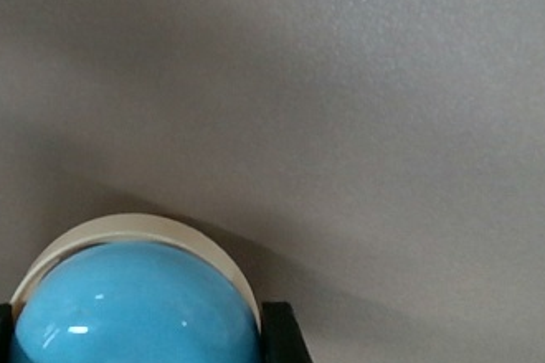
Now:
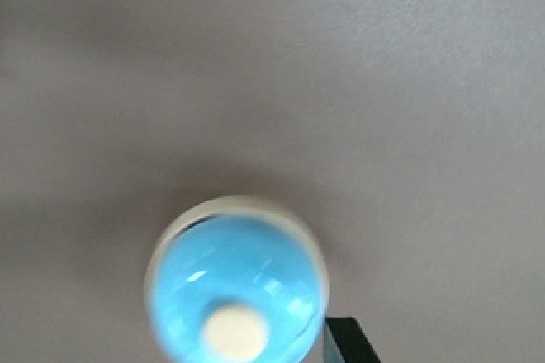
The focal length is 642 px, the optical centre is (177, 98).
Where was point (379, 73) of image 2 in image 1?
[381, 61]
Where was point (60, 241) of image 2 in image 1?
out of view
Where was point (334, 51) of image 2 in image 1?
[322, 25]
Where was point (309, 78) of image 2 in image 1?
[283, 59]
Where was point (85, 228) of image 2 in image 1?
out of view
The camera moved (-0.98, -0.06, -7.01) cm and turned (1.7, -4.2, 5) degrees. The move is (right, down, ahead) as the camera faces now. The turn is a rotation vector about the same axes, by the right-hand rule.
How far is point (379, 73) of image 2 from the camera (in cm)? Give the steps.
Same point in image 1: (381, 61)
Lens distortion: small
With the camera's turn undone = (381, 61) rotated by (-1.7, 4.2, -5) degrees = (430, 59)
Disparity in x = 430 - 379 = 51 px
Pixels from centre = 430 - 177 = 253 px
Depth = (focal length * move right - pixels from centre * move ahead) / disparity = (642 * (-0.98) - 253 * (-7.01)) / 51 = (-629.16 - (-1773.53)) / 51 = 1144.37 / 51 = 22.4 cm
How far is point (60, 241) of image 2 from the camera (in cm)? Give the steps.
Same point in image 1: out of view, so can't triangulate
Estimated depth ~ 24.7 cm
